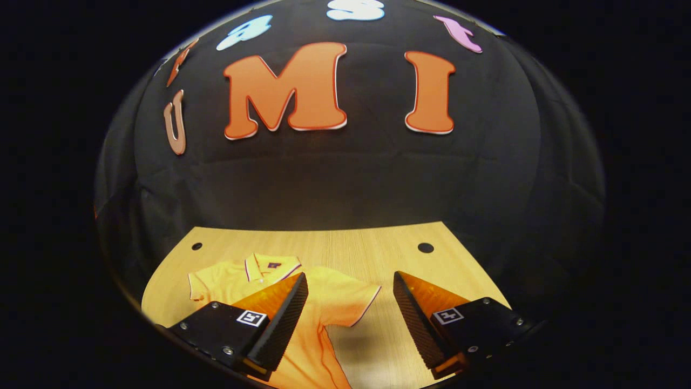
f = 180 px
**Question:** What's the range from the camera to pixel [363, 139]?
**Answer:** I'd estimate 0.414 m.

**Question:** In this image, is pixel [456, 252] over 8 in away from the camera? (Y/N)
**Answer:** Y.

